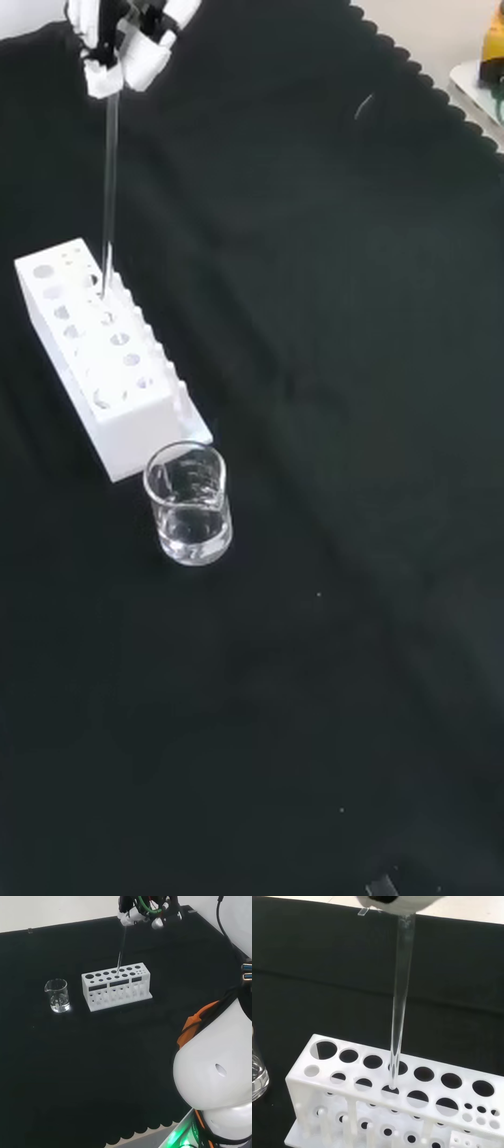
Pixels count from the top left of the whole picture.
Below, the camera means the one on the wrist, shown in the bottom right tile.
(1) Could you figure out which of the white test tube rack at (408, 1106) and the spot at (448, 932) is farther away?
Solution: The spot at (448, 932) is further.
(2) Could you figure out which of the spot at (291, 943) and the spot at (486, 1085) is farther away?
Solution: The spot at (291, 943) is further.
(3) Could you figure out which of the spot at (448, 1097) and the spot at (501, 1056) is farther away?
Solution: The spot at (501, 1056) is further.
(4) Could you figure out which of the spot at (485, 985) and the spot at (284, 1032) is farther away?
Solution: The spot at (485, 985) is further.
